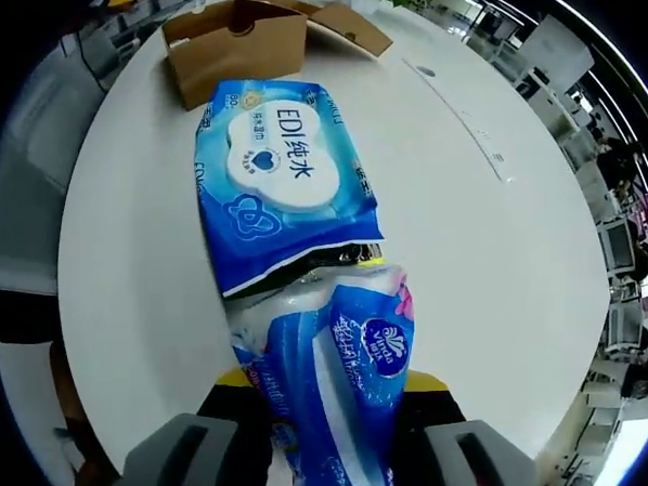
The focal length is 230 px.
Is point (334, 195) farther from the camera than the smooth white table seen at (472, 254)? no
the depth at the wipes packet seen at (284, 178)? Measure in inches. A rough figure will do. 5in
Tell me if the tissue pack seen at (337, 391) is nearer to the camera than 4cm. no
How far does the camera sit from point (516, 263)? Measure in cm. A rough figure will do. 20cm
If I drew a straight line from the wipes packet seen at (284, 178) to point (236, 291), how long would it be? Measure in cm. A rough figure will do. 7cm
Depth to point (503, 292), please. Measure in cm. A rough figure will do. 18cm
